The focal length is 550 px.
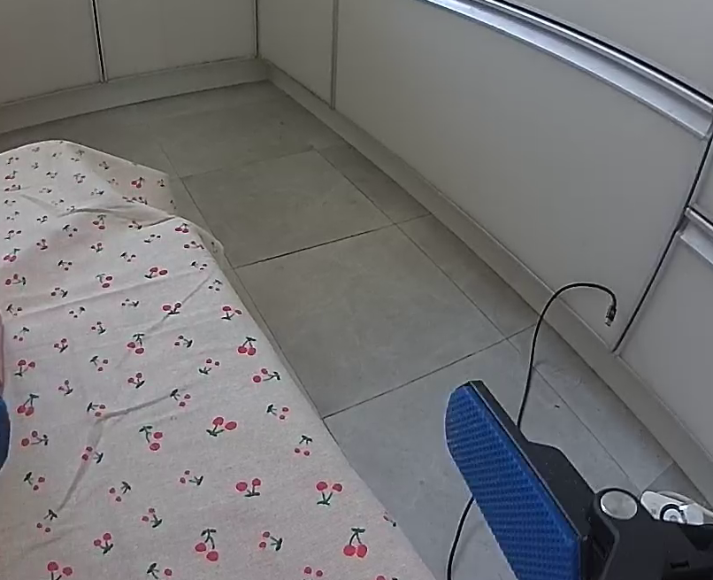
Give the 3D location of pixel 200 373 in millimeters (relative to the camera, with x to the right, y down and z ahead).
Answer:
(-99, 55, 339)

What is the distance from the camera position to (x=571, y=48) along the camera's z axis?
552 mm

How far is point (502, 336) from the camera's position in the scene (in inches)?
30.37

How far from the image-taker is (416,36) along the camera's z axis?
0.781m

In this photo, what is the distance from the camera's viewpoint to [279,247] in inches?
34.05

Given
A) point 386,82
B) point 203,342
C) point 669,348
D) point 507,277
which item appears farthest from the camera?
point 386,82

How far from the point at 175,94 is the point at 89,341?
1.084m

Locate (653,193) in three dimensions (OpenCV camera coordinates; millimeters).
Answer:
(328, -93, 523)

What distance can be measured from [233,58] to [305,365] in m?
0.927

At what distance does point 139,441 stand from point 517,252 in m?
0.597

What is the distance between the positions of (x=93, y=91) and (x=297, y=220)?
0.663 metres

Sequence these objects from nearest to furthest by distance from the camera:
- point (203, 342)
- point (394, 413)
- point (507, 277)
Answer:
1. point (203, 342)
2. point (394, 413)
3. point (507, 277)

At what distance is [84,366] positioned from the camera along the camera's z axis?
0.327 m

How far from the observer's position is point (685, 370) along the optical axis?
0.538 metres

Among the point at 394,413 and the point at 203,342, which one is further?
the point at 394,413

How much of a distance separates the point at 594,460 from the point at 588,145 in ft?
1.229

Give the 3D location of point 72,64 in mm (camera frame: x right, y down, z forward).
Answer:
(-637, -523, 1056)

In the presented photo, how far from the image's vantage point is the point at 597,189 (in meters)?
0.594

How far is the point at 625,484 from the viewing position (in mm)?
594

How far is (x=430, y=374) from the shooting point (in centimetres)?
70.6

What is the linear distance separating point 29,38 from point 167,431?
1.094 meters

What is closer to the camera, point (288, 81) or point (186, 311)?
point (186, 311)

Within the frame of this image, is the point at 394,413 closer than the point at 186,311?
No
